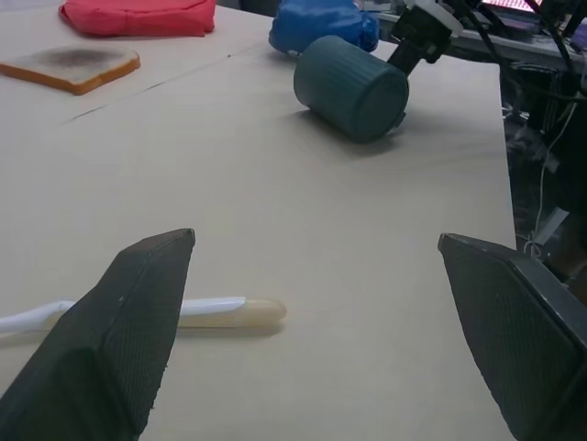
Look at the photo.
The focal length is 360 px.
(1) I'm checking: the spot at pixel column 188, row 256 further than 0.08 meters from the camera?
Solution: Yes
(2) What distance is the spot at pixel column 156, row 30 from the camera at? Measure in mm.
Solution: 555 millimeters or so.
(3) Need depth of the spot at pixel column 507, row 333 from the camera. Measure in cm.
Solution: 7.1 centimeters, roughly.
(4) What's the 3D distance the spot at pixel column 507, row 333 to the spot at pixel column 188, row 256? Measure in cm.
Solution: Somewhere around 7.6 centimeters.
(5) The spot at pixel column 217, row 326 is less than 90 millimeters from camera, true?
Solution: No
